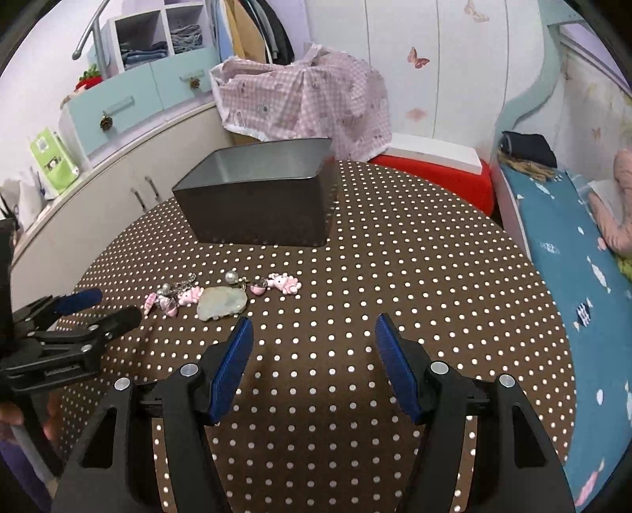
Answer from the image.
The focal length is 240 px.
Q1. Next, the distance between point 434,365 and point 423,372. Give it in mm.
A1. 5 millimetres

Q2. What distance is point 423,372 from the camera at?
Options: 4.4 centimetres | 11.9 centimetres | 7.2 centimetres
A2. 7.2 centimetres

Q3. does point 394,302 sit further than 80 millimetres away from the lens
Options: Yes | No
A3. Yes

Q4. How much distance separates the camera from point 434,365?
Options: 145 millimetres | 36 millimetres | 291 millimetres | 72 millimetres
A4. 72 millimetres

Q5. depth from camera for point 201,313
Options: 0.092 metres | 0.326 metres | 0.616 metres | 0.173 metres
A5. 0.173 metres

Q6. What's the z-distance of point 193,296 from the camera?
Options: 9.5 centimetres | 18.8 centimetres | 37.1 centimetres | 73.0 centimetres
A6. 18.8 centimetres

